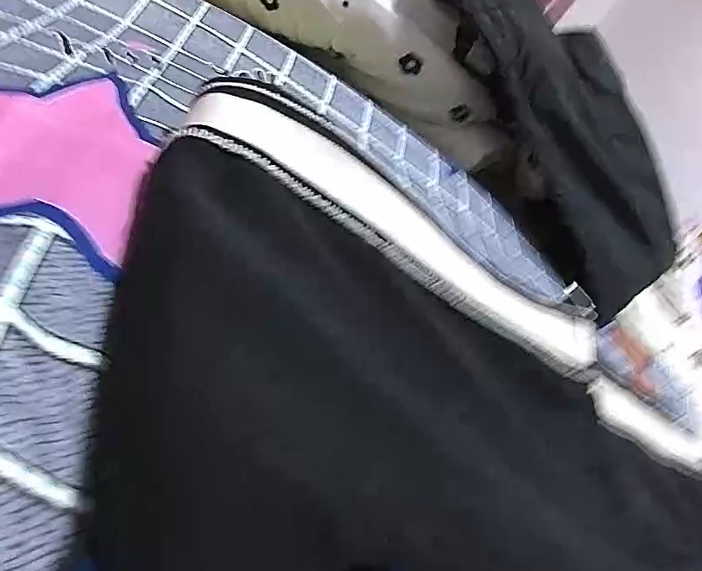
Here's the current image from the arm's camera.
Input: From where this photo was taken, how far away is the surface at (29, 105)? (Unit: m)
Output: 0.191 m, roughly.
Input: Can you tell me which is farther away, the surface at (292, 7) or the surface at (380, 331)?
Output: The surface at (292, 7) is more distant.
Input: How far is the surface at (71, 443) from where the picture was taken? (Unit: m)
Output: 0.103 m.
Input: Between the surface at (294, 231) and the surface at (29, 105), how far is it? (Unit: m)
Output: Around 0.128 m, point to point.
